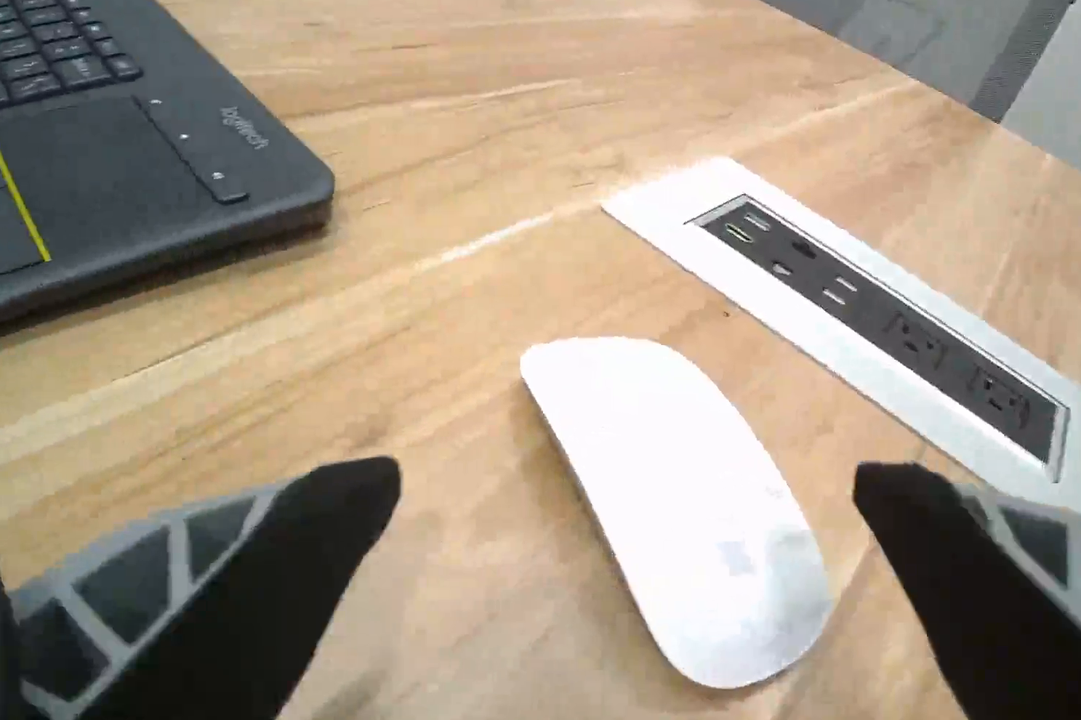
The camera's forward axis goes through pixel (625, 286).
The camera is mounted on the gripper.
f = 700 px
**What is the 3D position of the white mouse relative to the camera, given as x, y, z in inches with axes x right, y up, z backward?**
(0.8, -2.4, -6.8)

